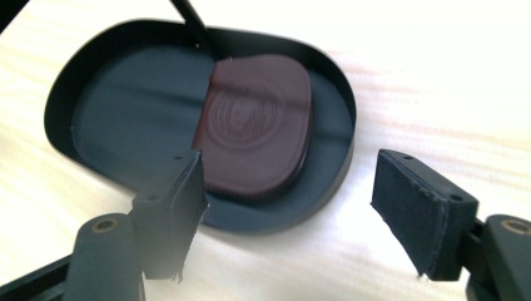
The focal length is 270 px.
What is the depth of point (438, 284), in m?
0.151
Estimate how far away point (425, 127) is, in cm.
18.6
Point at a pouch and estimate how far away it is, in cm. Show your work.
Location: (256, 126)
Edges: (237, 197), (271, 56)
Apparent size = √((271 - 237)² + (197 - 56)²) = 145 px
Physical size ≈ 10.8 cm
Depth = focal length × physical size / apparent size = 270 × 10.8 / 145 = 20.1 cm
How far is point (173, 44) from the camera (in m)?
0.286
